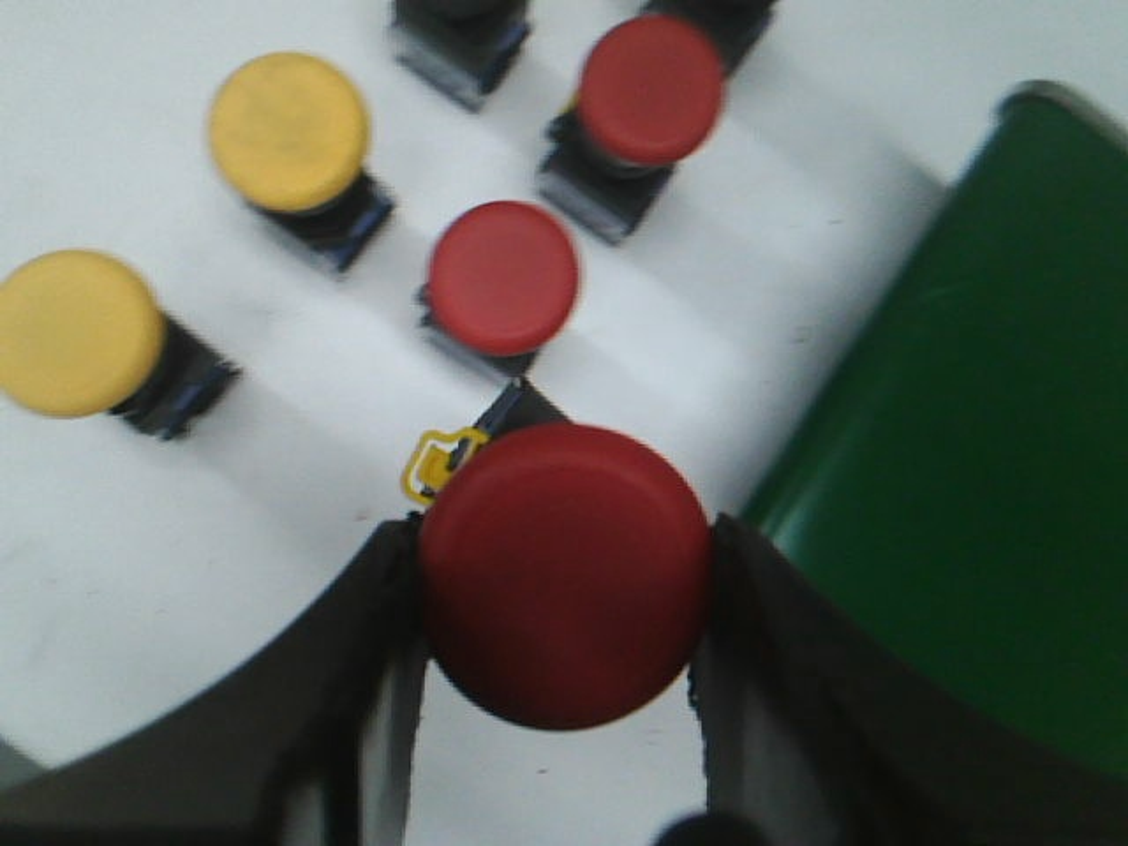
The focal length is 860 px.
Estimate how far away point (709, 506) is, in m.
0.286
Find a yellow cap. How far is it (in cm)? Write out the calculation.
Pixel: (80, 316)
Opposite edges: (82, 251), (82, 415)
Apparent span = 415 − 251 = 164 px
Real span ≈ 3.7 cm
Depth = focal length × real span / apparent span = 860 × 3.7 / 164 = 19.4 cm
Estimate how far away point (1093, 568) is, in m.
0.228
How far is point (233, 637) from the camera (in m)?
0.264
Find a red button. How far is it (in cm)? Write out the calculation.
Pixel: (566, 541)
Opposite edges: (564, 423), (564, 728)
Apparent span = 728 − 423 = 305 px
Real span ≈ 4.0 cm
Depth = focal length × real span / apparent span = 860 × 4.0 / 305 = 11.3 cm
